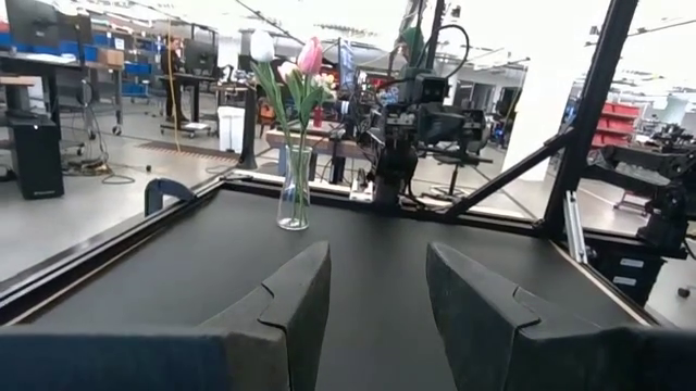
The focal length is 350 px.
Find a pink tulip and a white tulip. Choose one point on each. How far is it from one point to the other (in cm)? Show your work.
Pink tulip: at (310, 54), depth ≈ 47.6 cm
White tulip: at (262, 41), depth ≈ 57.0 cm
Difference across the image ≈ 10.7 cm
Depth difference = 57.0 − 47.6 = 9.4 cm
Total distance = √(difference across the image² + depth difference²) = √(10.7² + 9.4²) = 14.2 cm
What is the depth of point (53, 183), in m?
2.847
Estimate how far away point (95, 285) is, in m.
0.411
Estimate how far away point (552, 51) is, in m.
3.947
